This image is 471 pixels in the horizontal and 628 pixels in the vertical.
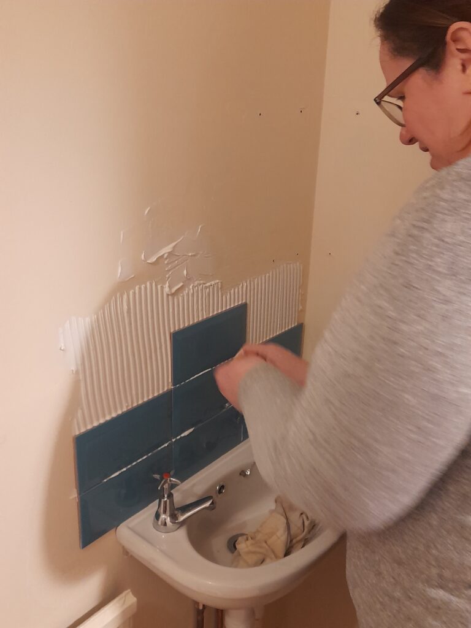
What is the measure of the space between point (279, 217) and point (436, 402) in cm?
80

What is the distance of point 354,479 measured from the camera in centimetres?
50

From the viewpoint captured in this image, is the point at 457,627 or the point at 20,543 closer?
the point at 457,627

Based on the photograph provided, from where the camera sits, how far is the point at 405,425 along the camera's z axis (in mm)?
463

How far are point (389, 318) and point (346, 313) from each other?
46 millimetres

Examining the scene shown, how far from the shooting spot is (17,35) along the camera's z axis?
663 mm

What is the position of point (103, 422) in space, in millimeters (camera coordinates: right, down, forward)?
(-226, 186, 911)

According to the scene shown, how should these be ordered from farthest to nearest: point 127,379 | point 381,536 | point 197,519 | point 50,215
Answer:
point 197,519 → point 127,379 → point 50,215 → point 381,536

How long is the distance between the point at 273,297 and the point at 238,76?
1.59 feet

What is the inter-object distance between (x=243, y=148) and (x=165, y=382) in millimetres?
480

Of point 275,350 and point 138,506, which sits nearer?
point 275,350

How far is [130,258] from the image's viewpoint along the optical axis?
88 centimetres

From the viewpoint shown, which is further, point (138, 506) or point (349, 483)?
point (138, 506)

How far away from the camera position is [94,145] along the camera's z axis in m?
0.79

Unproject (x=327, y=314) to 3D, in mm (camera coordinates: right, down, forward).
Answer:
(233, 1, 1343)

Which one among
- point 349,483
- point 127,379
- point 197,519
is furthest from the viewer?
point 197,519

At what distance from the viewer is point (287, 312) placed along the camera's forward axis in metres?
1.31

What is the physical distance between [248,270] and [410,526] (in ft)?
2.20

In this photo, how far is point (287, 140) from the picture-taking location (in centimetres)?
115

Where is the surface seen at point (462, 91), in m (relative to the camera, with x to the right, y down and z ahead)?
(0.23, -0.23, 0.55)

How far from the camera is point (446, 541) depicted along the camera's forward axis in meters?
0.56

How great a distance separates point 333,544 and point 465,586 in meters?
0.47

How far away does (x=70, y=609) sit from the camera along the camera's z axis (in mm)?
961
